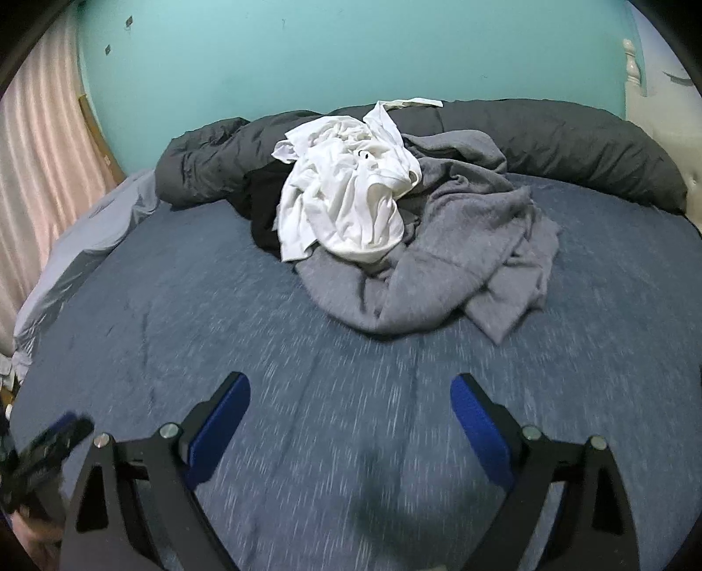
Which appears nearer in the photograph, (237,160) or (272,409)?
(272,409)

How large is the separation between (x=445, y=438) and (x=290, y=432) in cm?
15.0

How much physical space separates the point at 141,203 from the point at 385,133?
1.059m

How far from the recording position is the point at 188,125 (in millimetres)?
931

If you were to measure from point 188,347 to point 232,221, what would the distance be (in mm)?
373

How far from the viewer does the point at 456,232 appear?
0.319 m

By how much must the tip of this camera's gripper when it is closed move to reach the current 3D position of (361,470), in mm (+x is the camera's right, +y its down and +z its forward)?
(8, 116, 78)

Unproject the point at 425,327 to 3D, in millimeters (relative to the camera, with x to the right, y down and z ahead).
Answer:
(83, 30, 293)

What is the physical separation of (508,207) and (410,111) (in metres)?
0.430

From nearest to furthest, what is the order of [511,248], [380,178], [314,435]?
1. [314,435]
2. [511,248]
3. [380,178]

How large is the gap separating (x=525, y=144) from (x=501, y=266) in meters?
0.405

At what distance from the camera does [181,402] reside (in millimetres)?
281

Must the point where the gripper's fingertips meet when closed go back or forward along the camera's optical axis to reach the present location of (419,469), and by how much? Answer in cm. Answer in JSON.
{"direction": "forward", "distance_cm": 6.9}

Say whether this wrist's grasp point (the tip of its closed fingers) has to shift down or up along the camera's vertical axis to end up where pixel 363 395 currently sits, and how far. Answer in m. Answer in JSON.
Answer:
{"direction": "down", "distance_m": 0.060}

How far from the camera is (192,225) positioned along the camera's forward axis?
26.02 inches

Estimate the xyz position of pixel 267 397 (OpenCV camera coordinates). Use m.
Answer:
(-0.092, 0.107, 0.274)

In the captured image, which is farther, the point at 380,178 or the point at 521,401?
the point at 380,178

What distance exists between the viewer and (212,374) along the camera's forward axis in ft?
1.002

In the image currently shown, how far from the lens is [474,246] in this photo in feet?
1.012

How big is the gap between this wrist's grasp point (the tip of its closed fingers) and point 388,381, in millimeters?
150

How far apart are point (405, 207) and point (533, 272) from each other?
0.198 meters

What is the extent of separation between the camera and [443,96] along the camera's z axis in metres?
0.684

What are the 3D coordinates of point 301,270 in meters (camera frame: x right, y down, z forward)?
(-0.070, -0.041, 0.374)

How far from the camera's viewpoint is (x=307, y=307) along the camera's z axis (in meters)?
0.357

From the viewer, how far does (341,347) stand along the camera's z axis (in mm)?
305

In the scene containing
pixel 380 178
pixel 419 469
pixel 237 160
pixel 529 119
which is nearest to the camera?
pixel 419 469

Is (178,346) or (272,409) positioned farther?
(178,346)
